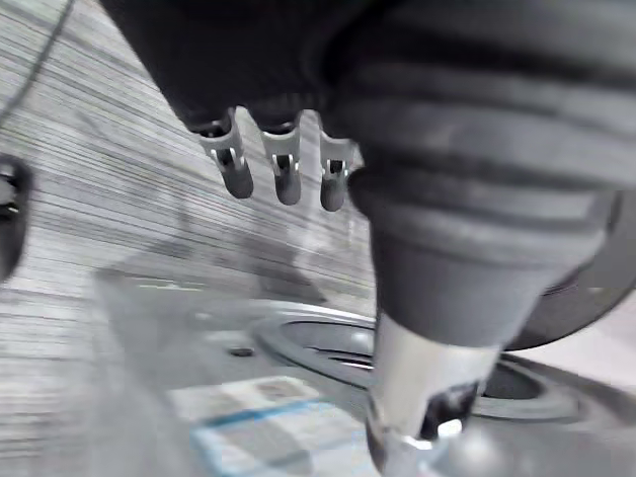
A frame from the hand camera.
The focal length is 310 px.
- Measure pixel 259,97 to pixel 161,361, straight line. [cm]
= 18.3
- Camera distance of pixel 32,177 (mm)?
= 464
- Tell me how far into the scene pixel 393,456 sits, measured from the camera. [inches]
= 2.9
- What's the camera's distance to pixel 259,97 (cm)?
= 7.4
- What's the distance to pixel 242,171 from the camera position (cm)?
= 20.7
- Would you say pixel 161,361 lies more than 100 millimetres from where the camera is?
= yes
